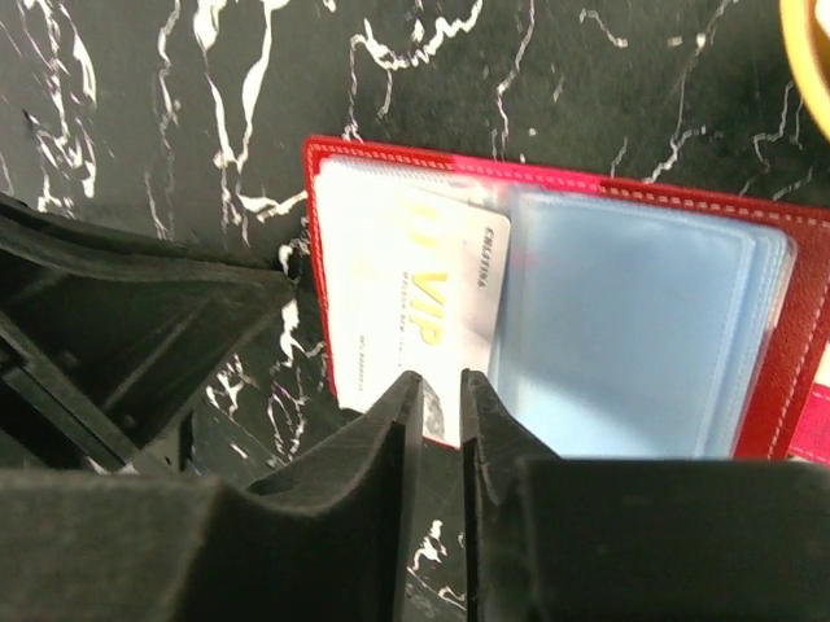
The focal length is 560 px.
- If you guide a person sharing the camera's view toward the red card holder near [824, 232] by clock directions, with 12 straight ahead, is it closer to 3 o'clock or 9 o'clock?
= 3 o'clock
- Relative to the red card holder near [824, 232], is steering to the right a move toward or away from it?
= toward
